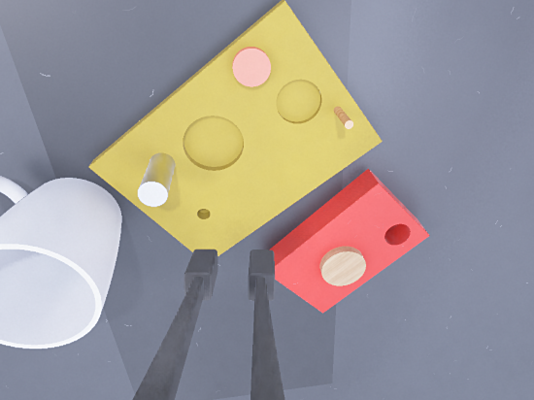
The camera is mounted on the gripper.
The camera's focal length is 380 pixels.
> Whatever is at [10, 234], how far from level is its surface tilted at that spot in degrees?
89 degrees
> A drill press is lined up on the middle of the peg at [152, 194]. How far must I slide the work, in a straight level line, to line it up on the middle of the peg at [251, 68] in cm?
10 centimetres
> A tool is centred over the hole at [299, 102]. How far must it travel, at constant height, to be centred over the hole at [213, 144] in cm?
7 centimetres
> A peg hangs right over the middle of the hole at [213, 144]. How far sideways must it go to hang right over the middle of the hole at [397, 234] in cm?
17 centimetres
